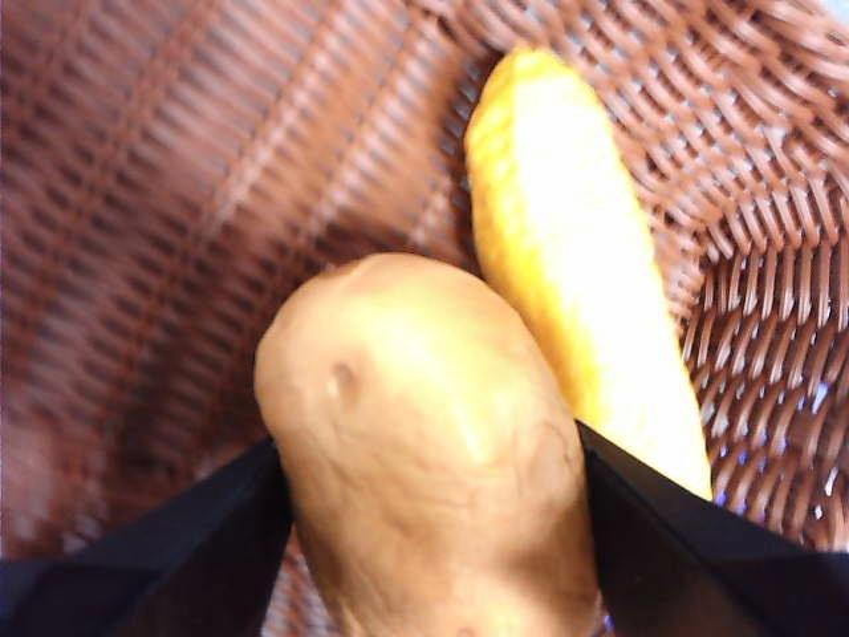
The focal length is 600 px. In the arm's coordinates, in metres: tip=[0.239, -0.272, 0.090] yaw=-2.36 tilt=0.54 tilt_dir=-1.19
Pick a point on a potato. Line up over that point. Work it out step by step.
Potato: pixel (431, 439)
Going straight down, the gripper lands at: (434, 441)
Gap right in the picture ~ -0.010 m
Gap up in the picture ~ 0.003 m
Picture right, in the arm's axes = (cos(yaw), sin(yaw)) = (cos(-2.36), sin(-2.36)) = (-0.710, -0.704)
Picture up, in the arm's axes = (-sin(yaw), cos(yaw)) = (0.704, -0.710)
Move = gap right * picture right + gap up * picture up = -0.010 * (-0.710, -0.704) + 0.003 * (0.704, -0.710) = (0.009, 0.005) m
Goal = tip + move = (0.239, -0.272) + (0.009, 0.005) = (0.248, -0.267) m
Distance to move = sqrt(0.009**2 + 0.005**2) = 0.010 m
Lined up to begin with (within 0.02 m)? 0.010 < 0.02, so yes
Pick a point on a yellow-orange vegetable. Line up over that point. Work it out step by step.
Yellow-orange vegetable: pixel (584, 266)
Going straight down, the gripper lands at: (434, 441)
Gap right in the picture ~ 0.036 m
Gap up in the picture ~ 0.040 m
Picture right, in the arm's axes = (cos(yaw), sin(yaw)) = (cos(-2.36), sin(-2.36)) = (-0.710, -0.704)
Picture up, in the arm's axes = (-sin(yaw), cos(yaw)) = (0.704, -0.710)
Move = gap right * picture right + gap up * picture up = 0.036 * (-0.710, -0.704) + 0.040 * (0.704, -0.710) = (0.003, -0.054) m
Goal = tip + move = (0.239, -0.272) + (0.003, -0.054) = (0.242, -0.326) m
Distance to move = sqrt(0.003**2 + (-0.054)**2) = 0.054 m
Lined up to begin with (within 0.02 m)? 0.054 >= 0.02, so no
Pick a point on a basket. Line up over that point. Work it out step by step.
Basket: pixel (174, 199)
Going straight down, the gripper lands at: (434, 441)
Gap right in the picture ~ -0.060 m
Gap up in the picture ~ 0.058 m
Picture right, in the arm's axes = (cos(yaw), sin(yaw)) = (cos(-2.36), sin(-2.36)) = (-0.710, -0.704)
Picture up, in the arm's axes = (-sin(yaw), cos(yaw)) = (0.704, -0.710)
Move = gap right * picture right + gap up * picture up = -0.060 * (-0.710, -0.704) + 0.058 * (0.704, -0.710) = (0.083, 0.001) m
Goal = tip + move = (0.239, -0.272) + (0.083, 0.001) = (0.322, -0.271) m
Distance to move = sqrt(0.083**2 + 0.001**2) = 0.083 m
Lined up to begin with (within 0.02 m)? 0.083 >= 0.02, so no
